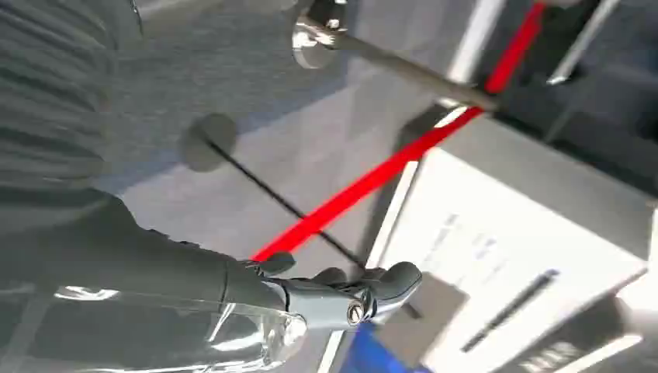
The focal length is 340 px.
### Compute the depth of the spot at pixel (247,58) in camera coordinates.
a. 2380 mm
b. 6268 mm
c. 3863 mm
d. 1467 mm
d

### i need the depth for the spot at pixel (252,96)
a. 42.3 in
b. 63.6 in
b

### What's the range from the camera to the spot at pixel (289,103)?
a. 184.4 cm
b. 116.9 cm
a

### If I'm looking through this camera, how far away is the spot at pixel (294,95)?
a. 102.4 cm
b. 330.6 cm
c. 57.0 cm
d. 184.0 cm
d

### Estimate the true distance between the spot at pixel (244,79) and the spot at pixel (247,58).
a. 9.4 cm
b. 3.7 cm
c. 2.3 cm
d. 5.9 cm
a

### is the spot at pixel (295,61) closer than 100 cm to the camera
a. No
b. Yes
a

